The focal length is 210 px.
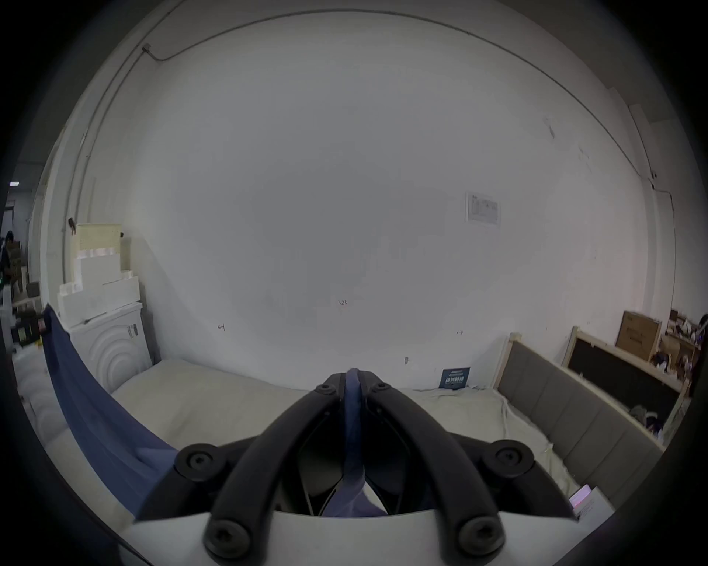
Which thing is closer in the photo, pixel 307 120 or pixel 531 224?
pixel 307 120

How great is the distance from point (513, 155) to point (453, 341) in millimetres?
1139

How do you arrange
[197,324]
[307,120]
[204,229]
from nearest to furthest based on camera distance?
[307,120] → [204,229] → [197,324]

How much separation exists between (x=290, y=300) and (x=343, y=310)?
9.92 inches

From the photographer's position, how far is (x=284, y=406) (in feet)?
2.665

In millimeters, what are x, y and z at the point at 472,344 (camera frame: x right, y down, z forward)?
(639, 332, 993)

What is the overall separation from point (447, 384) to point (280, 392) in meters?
0.901

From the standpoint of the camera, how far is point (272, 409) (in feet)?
2.553

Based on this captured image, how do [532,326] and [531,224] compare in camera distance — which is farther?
[532,326]

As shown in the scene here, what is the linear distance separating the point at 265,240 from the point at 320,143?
20.59 inches

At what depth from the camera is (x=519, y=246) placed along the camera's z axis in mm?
920

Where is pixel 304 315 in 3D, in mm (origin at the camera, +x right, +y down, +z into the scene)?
(-235, 148, 956)

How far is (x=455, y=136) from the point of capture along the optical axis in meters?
0.833

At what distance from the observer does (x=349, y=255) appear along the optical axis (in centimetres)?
92.1

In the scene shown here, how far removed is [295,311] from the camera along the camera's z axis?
3.127 ft

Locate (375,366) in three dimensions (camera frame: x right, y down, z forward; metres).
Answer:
(0.109, 0.414, 0.997)

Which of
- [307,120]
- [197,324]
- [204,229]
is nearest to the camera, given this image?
[307,120]

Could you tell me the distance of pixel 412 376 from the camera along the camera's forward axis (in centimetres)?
101.0

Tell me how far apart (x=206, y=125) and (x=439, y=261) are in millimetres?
1489

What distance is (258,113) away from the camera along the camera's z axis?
2.569ft

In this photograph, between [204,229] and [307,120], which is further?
[204,229]

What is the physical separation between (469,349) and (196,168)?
70.70 inches

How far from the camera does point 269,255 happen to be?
912 millimetres
